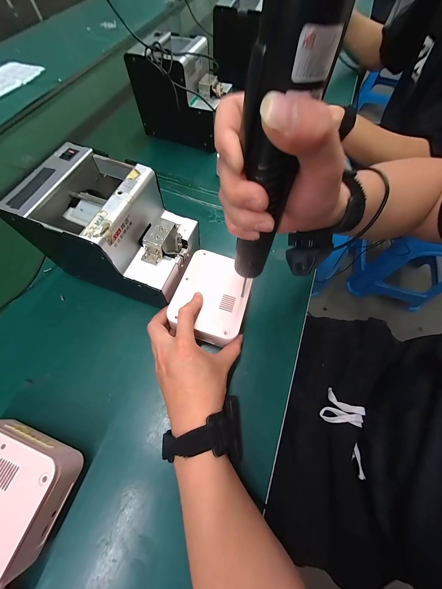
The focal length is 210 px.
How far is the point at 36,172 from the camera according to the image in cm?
24.2

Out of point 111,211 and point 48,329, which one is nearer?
point 111,211

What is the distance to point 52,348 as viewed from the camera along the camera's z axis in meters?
0.307

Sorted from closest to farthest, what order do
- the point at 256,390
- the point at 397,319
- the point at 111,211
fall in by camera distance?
the point at 111,211 → the point at 256,390 → the point at 397,319

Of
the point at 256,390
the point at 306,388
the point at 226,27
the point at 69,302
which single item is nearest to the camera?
the point at 256,390

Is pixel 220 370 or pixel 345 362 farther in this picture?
pixel 345 362

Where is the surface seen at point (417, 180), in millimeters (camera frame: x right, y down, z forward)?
(236, -136, 255)

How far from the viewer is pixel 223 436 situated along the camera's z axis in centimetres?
20.9

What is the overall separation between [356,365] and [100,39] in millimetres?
1389

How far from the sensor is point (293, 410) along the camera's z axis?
41.8cm

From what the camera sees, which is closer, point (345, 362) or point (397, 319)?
point (345, 362)

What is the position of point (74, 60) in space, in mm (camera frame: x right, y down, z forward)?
(-552, -884, 803)

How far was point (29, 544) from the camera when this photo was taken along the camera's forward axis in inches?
7.69

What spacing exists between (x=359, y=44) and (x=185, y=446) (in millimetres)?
1049

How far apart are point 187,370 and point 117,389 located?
0.131m

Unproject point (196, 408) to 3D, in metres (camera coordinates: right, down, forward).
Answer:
(-0.024, 0.115, 0.213)

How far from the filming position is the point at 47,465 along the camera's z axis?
0.206 m

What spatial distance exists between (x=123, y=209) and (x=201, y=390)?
0.213 metres

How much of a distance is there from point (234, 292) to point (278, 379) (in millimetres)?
146

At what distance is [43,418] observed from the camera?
0.869 feet

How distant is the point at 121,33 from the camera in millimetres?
827

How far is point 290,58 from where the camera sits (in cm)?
9.4

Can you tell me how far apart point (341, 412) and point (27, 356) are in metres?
0.482
